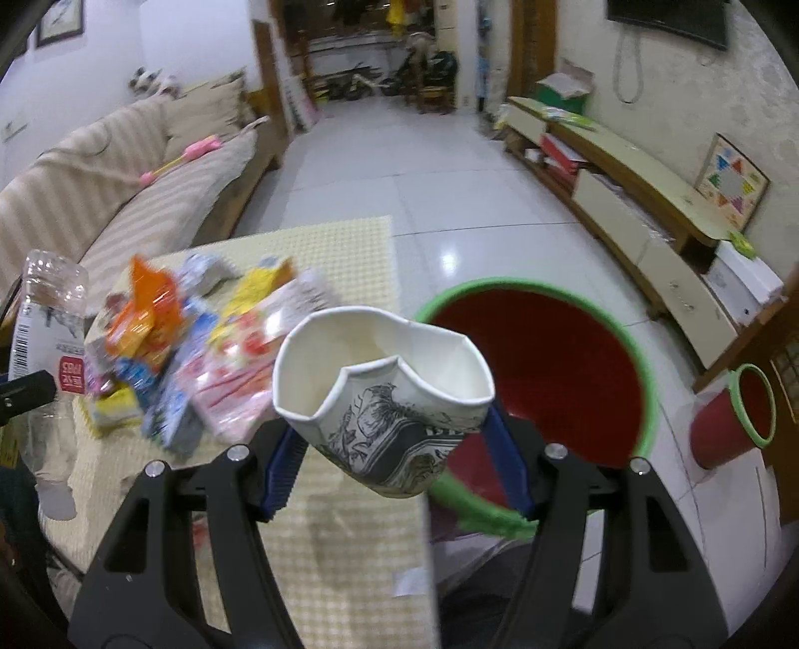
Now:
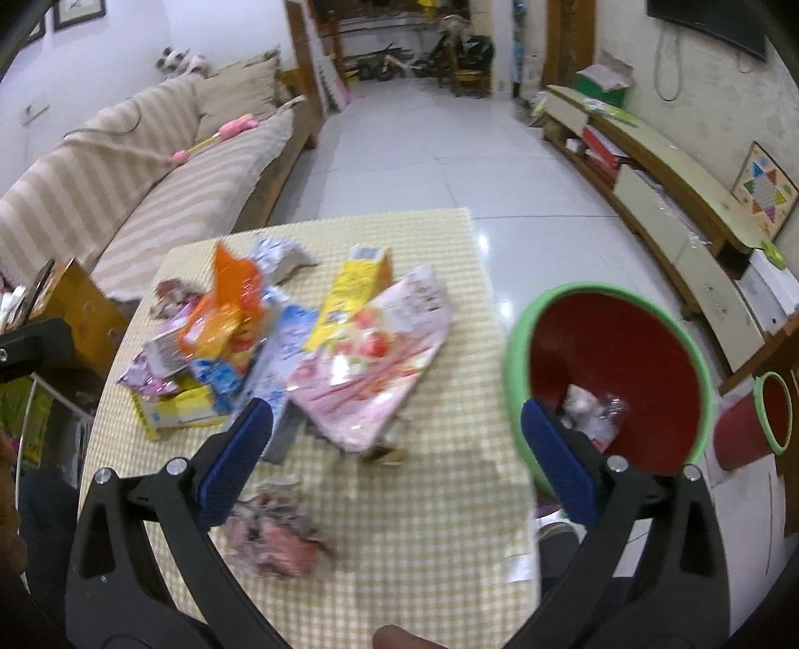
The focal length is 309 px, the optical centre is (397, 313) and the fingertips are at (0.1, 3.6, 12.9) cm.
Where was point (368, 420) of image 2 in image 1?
[245, 413]
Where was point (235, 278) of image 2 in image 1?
[150, 287]
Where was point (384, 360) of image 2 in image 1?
[264, 358]
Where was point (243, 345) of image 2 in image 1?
[158, 347]
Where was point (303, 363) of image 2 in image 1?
[192, 360]
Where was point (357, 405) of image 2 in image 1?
[237, 399]
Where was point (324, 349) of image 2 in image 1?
[211, 347]
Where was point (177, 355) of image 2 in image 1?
[108, 356]
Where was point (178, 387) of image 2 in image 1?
[113, 386]
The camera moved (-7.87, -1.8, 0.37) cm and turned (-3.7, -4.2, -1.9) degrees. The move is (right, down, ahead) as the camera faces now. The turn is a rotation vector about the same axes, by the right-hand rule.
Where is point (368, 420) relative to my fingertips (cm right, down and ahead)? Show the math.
Match in image 1: (245, 413)
Lens distortion: too large to triangulate
Depth by eye ≈ 21.2 cm
Right of the camera ≈ -2.0 cm
Down from the camera ≈ 7.7 cm
Offset = (right, down, depth) - fingertips = (-2.0, 7.7, 21.2) - (0.1, 3.6, 12.9) = (-2.1, 4.1, 8.3) cm
Between the fingers? no
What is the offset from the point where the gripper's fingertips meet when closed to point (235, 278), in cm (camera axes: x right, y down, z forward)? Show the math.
Match in image 1: (150, 287)
Lens distortion: too large to triangulate
Depth by eye ≈ 23.1 cm
Right of the camera ≈ -13.5 cm
Down from the camera ≈ -2.9 cm
Offset = (right, down, depth) - fingertips = (-13.5, -2.9, 23.1) - (0.1, 3.6, 12.9) = (-13.6, -6.5, 10.2) cm
Between the fingers? no
